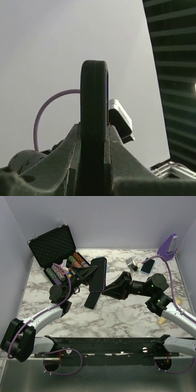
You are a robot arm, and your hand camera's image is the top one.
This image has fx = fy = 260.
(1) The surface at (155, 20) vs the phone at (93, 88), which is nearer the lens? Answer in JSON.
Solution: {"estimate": "phone at (93, 88)"}
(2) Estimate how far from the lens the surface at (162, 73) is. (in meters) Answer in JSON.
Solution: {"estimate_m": 2.924}
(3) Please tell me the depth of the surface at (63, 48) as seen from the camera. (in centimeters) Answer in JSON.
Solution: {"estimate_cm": 79.3}
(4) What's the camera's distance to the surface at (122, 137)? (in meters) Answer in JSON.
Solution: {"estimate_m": 0.301}
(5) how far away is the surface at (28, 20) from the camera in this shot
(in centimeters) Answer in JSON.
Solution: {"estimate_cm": 74.0}
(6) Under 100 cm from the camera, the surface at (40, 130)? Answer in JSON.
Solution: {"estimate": true}
